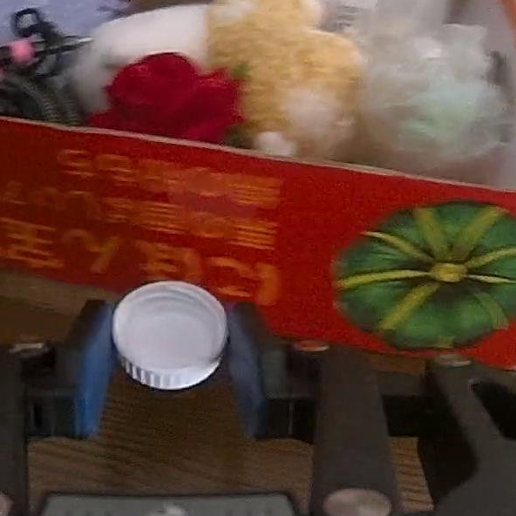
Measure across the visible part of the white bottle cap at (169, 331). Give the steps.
Real size ~ 2.2 cm
Endpoints: (169, 281), (169, 391)
Apparent size = 391 - 281 = 110 px
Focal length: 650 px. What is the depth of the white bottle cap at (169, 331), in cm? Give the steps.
Depth = focal length * real size / apparent size = 650 * 2.2 / 110 = 13.0 cm
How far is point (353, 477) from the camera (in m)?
0.06
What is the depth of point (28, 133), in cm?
17.6
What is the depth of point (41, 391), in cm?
8.8
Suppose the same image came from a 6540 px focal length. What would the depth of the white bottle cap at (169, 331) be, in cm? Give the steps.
Depth = focal length * real size / apparent size = 6540 * 2.2 / 110 = 130.8 cm
